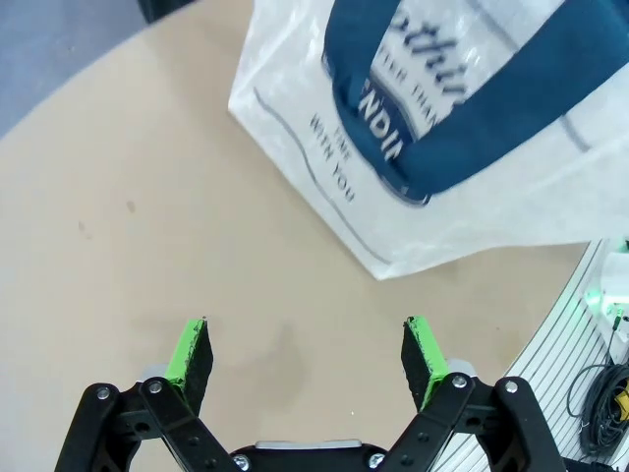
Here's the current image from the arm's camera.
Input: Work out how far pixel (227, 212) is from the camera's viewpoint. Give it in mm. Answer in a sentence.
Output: Pixel (227, 212) appears at a camera distance of 347 mm.
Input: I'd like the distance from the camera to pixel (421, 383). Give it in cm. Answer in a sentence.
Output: From the lens, pixel (421, 383) is about 11.2 cm away.
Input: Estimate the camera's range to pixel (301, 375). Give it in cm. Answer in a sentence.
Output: Measured from the camera, pixel (301, 375) is 32.8 cm away.
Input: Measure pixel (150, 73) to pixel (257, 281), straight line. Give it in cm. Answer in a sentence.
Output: In the real scene, pixel (150, 73) and pixel (257, 281) are separated by 27.5 cm, point to point.
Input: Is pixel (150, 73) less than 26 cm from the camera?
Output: no
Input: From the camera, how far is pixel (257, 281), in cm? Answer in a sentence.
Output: In this image, the depth of pixel (257, 281) is roughly 33.9 cm.
